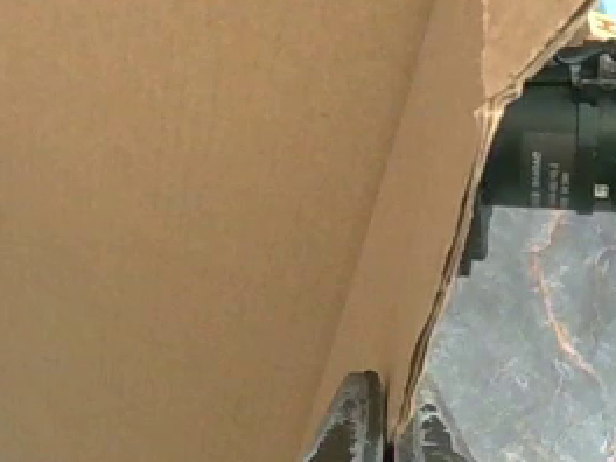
Weighing the spot at pixel [117, 316] against the spot at pixel [570, 330] for camera distance, the nearer is the spot at pixel [117, 316].
Weighing the spot at pixel [26, 82] against the spot at pixel [500, 40] for camera distance, the nearer is the spot at pixel [500, 40].
Weighing the spot at pixel [148, 103] against the spot at pixel [38, 243] for camera distance, the nearer is the spot at pixel [148, 103].
The z-distance from the camera to the spot at pixel [192, 201] is 20.8 centimetres.
